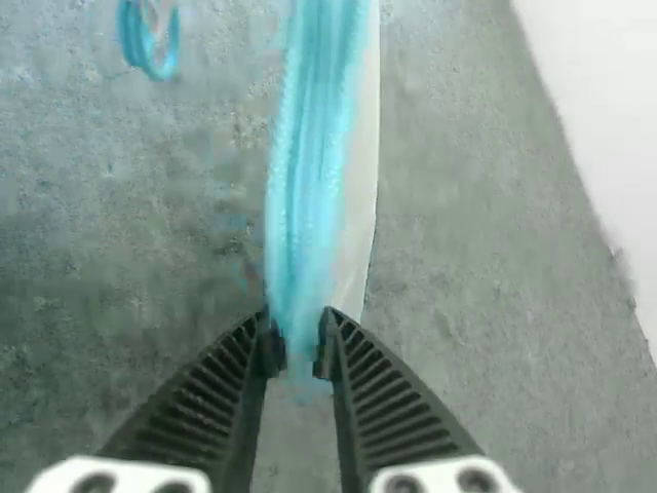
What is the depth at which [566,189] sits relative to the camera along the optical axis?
1.220ft

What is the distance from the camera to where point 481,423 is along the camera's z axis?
0.286 meters

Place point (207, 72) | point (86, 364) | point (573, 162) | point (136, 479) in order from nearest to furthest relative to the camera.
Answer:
point (136, 479) → point (86, 364) → point (207, 72) → point (573, 162)

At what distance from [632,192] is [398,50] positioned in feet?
0.759

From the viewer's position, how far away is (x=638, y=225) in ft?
1.275

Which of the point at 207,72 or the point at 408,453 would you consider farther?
the point at 207,72

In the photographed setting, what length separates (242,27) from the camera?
0.285m

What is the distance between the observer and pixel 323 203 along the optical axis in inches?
4.91

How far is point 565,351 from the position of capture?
330 millimetres

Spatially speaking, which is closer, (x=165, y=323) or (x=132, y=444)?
(x=132, y=444)

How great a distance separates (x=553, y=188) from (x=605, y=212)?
0.187ft

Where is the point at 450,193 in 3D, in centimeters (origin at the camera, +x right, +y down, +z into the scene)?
(7.8, -3.7, 32.1)

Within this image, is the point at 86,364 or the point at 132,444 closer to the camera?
the point at 132,444

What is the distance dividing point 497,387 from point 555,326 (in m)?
0.072

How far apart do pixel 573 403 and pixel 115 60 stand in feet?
1.171

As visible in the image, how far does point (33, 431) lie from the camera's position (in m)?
0.196

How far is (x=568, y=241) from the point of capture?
1.175 ft

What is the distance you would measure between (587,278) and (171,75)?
1.063 feet

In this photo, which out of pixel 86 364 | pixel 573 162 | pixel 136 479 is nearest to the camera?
pixel 136 479

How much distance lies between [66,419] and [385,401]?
0.170m

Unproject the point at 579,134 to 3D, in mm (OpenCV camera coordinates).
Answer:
(206, -96, 396)

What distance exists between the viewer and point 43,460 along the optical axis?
0.194m

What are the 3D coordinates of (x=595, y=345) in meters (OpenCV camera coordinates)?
(0.191, 0.073, 0.344)
